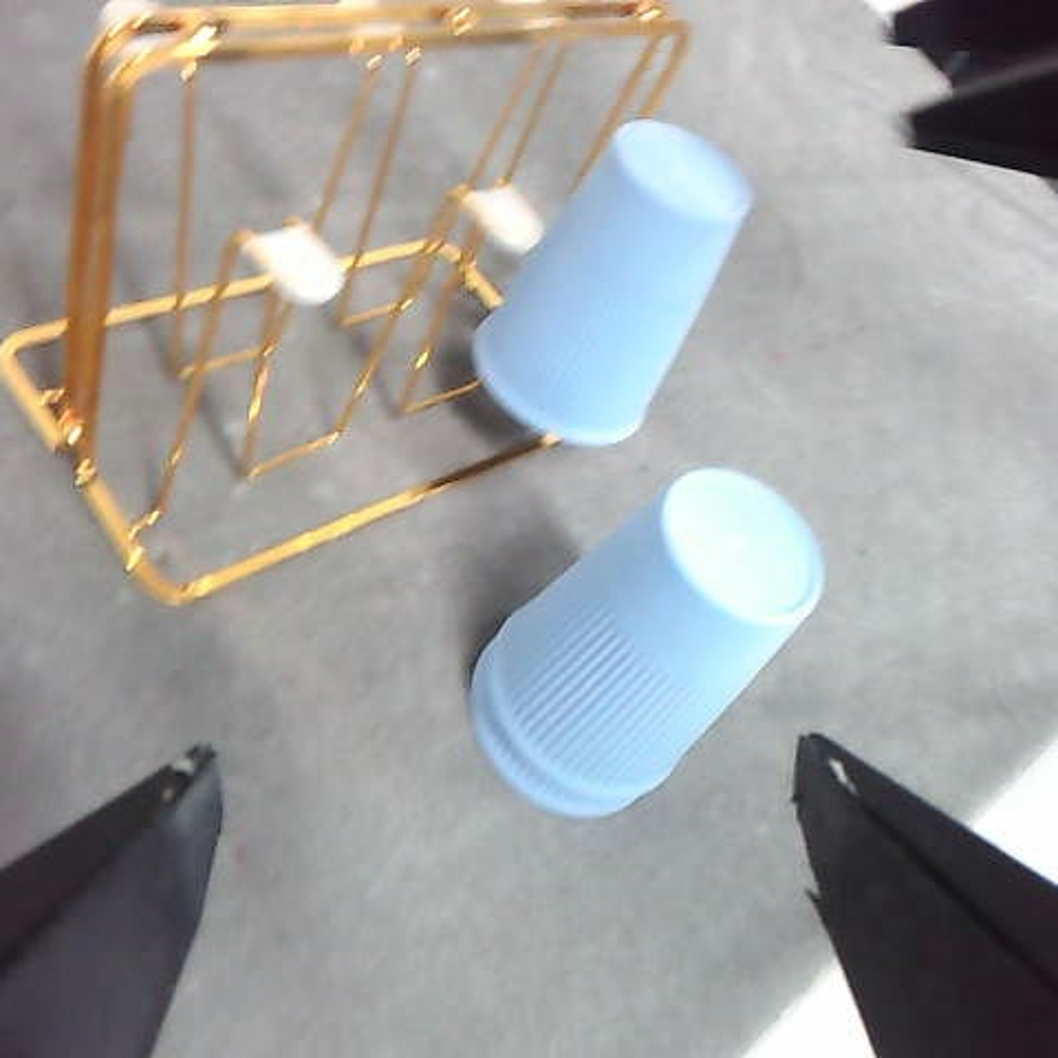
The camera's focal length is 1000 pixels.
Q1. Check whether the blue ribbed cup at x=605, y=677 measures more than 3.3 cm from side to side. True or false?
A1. true

